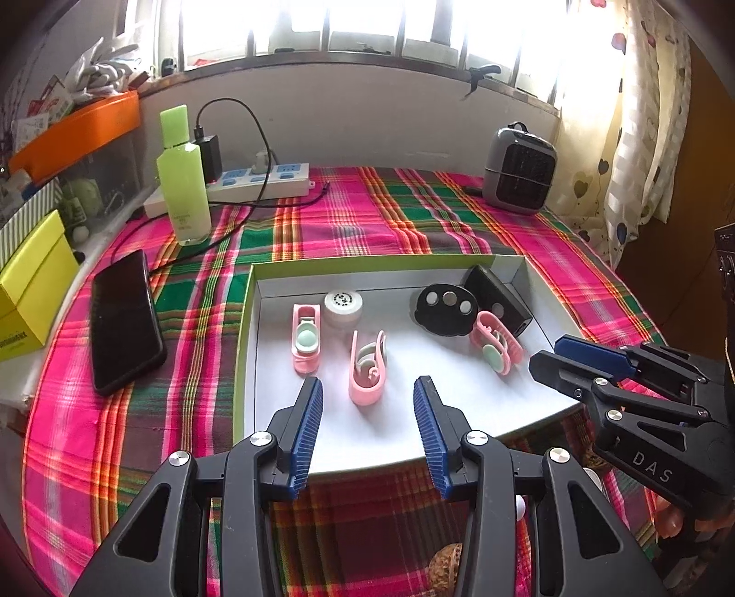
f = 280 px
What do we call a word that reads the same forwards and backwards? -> It is called a palindrome.
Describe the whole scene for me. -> A table with a bright plaid cloth stands below a barred window, with a patterned curtain to the right. A shallow box on it holds pink clips and a few small black and white items, and a phone, a bottle and a power strip sit around it. Black gripper jaws with blue pads reach in from the bottom, and another similar gripper is at the right.
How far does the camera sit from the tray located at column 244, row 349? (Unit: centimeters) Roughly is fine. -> 15 cm
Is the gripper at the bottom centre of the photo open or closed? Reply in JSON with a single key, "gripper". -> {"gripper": "open"}
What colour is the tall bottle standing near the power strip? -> Light green
